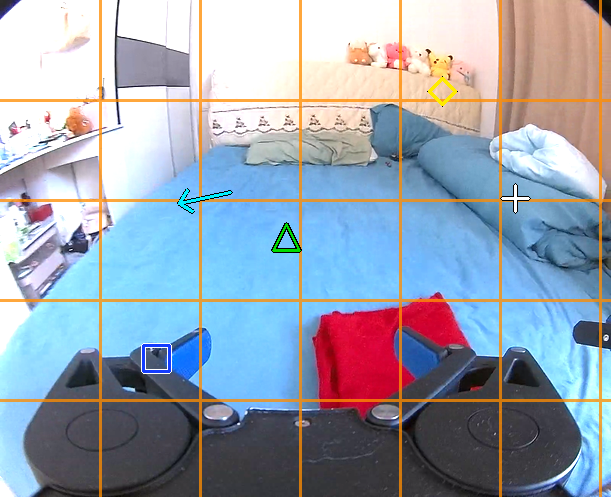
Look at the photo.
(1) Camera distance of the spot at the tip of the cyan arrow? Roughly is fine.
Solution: I'd say 84 cm.
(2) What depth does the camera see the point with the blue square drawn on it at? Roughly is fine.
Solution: Estimated at 8 cm.
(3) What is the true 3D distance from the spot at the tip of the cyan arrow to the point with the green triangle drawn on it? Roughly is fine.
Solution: 42 cm or so.
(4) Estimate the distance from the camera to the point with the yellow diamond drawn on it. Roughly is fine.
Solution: I'd say 141 cm.
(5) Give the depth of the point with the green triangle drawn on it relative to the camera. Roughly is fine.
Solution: That's 67 cm.
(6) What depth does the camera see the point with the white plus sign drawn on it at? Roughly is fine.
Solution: 62 cm from the camera.
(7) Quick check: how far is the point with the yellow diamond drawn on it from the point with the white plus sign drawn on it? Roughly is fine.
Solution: 125 cm or so.
